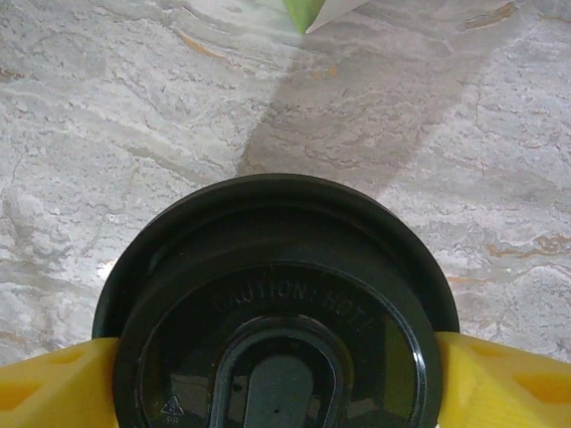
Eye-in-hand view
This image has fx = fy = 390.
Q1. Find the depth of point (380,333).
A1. The camera depth at point (380,333) is 3.2 in.

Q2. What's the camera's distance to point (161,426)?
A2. The camera is separated from point (161,426) by 3.3 in.

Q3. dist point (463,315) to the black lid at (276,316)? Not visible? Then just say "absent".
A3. The straight-line distance between point (463,315) and the black lid at (276,316) is 6.9 in.

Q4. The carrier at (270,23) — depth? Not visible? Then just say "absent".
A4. absent

